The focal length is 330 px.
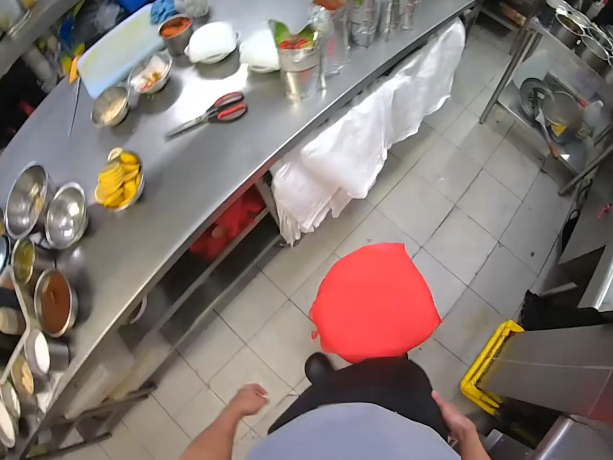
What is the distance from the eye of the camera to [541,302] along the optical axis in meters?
1.272

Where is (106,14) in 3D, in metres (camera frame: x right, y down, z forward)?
(-1.569, -1.544, 1.683)

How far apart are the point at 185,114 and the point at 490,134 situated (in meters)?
1.635

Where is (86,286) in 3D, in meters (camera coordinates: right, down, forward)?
(-0.581, 0.154, 0.702)

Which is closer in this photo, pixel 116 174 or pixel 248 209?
pixel 116 174

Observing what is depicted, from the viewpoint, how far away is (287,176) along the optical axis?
879mm

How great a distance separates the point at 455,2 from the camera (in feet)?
2.959

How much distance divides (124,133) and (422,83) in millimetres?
1055

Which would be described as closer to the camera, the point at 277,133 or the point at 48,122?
the point at 277,133

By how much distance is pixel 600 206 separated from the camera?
2.951 feet

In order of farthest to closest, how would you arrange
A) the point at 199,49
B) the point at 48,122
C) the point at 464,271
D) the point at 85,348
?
the point at 464,271 > the point at 48,122 > the point at 199,49 > the point at 85,348

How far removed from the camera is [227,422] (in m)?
0.543

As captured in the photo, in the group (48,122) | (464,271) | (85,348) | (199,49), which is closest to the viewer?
(85,348)

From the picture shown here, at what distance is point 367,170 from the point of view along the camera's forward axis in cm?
106.8

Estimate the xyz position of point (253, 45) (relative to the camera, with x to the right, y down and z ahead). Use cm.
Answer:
(-16.0, -49.9, 78.2)

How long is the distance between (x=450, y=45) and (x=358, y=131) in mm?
559

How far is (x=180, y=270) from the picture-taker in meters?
0.981

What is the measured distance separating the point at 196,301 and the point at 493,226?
148.0 centimetres

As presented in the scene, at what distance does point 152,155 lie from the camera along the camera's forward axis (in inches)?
30.43

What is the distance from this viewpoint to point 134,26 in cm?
88.6

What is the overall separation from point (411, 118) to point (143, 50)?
1026 mm

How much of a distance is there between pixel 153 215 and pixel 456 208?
1374mm
